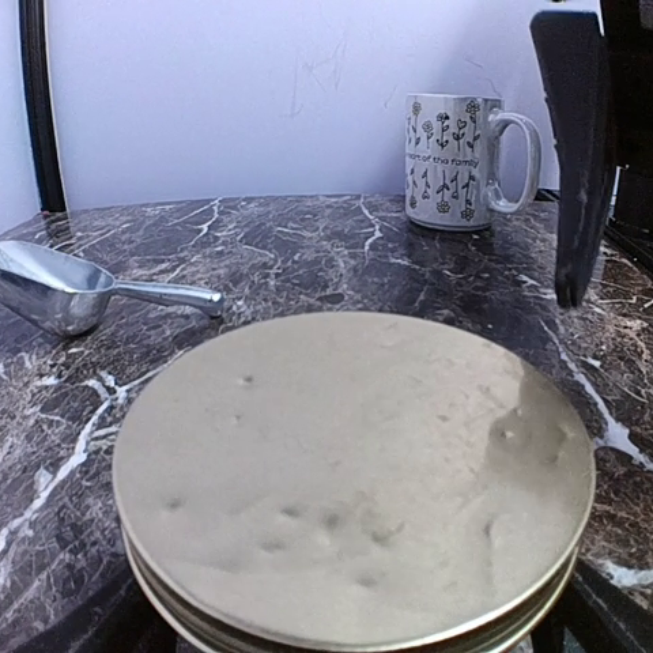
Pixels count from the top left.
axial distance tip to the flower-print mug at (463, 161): 32.5 cm.
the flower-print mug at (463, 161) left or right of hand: Right.
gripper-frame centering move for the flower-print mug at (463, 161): Right 9.6 cm, then up 6.7 cm.
